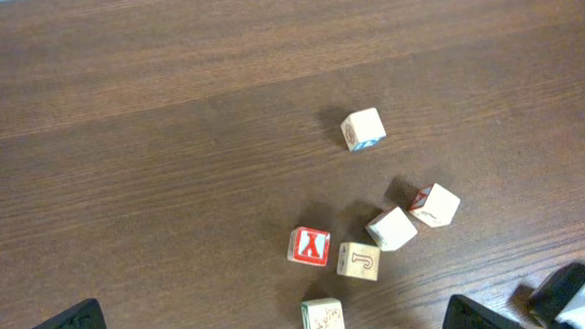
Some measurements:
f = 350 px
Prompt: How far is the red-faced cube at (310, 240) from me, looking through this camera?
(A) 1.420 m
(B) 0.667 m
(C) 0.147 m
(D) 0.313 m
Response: D

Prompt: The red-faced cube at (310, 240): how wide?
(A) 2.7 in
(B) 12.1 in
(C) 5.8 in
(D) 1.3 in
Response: D

